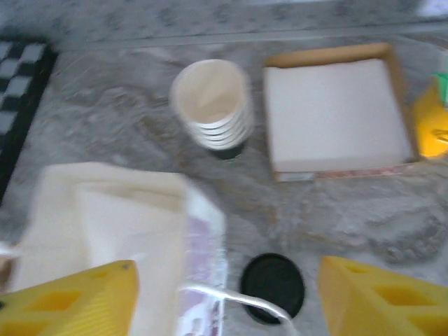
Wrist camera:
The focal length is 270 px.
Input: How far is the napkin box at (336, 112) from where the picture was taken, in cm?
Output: 45.4 cm
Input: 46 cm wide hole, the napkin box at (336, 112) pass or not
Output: yes
